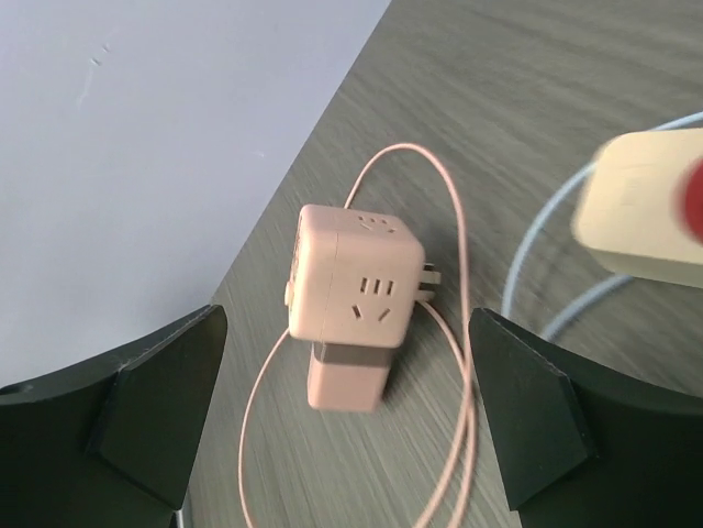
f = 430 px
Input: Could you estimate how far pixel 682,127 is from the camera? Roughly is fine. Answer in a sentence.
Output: The distance from the camera to pixel 682,127 is 16 cm.
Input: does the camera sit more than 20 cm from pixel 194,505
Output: Yes.
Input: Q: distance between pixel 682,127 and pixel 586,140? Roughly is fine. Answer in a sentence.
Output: A string stretched from pixel 682,127 to pixel 586,140 would measure 4 cm.
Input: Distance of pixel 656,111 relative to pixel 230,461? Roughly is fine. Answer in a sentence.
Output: The distance from pixel 230,461 to pixel 656,111 is 37 cm.
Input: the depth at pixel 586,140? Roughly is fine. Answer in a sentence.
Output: The distance from the camera to pixel 586,140 is 19 cm.
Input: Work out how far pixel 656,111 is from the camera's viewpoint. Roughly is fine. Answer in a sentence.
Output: In this image, the depth of pixel 656,111 is roughly 17 cm.
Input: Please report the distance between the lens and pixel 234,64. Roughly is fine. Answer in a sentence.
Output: Relative to the camera, pixel 234,64 sits at a depth of 38 cm.
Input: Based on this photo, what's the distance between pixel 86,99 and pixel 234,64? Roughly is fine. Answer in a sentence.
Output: The distance from pixel 86,99 to pixel 234,64 is 13 cm.
